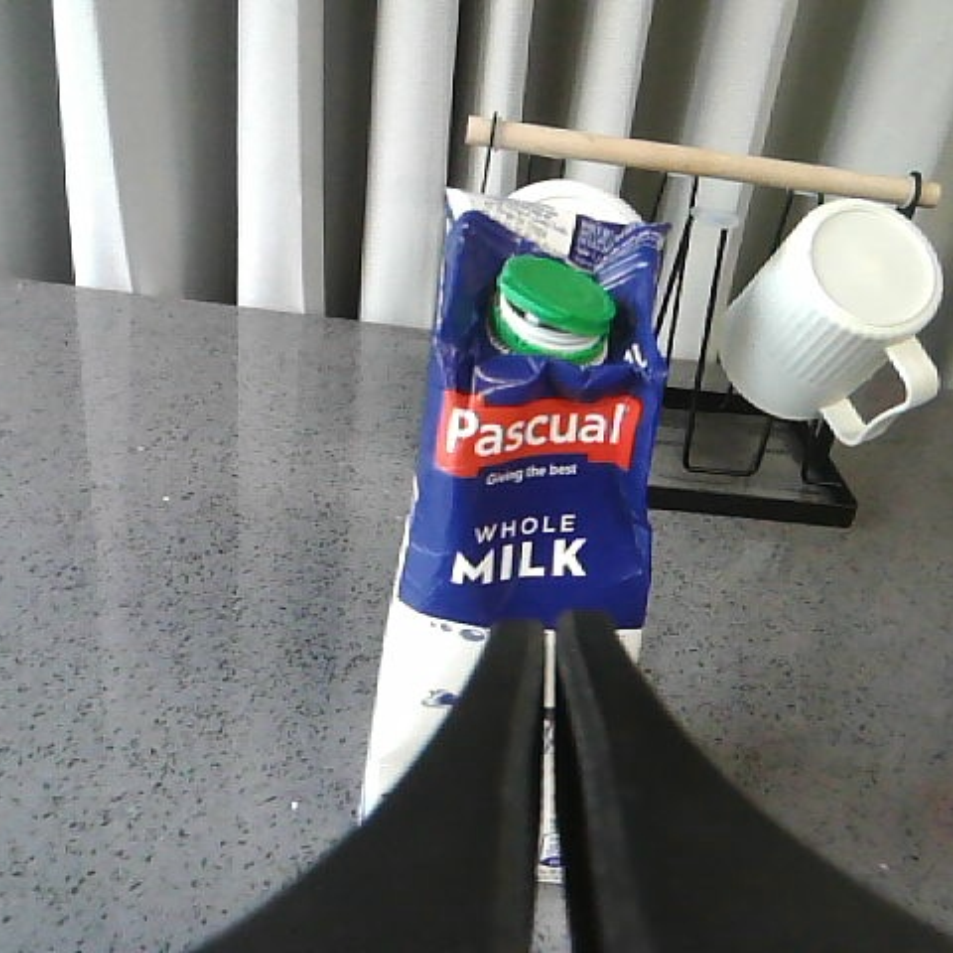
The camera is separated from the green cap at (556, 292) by 23.6 centimeters.
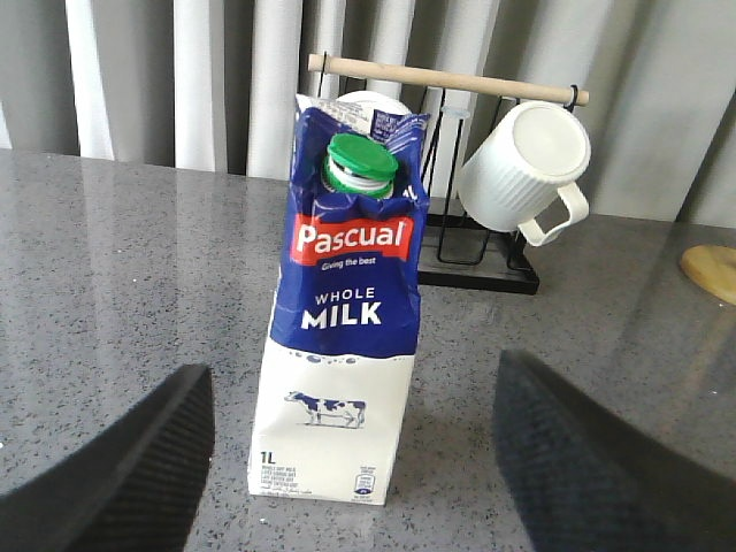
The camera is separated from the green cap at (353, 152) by 22.8 centimeters.
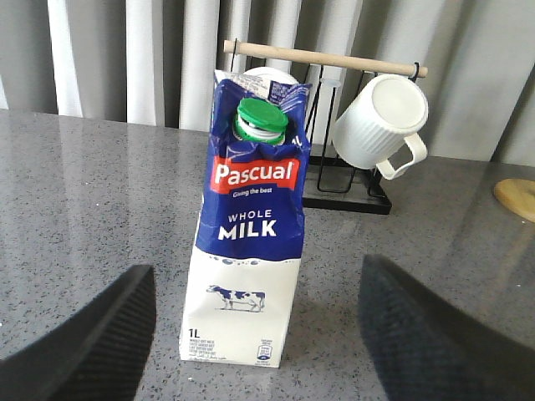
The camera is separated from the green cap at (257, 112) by 22.8 centimeters.
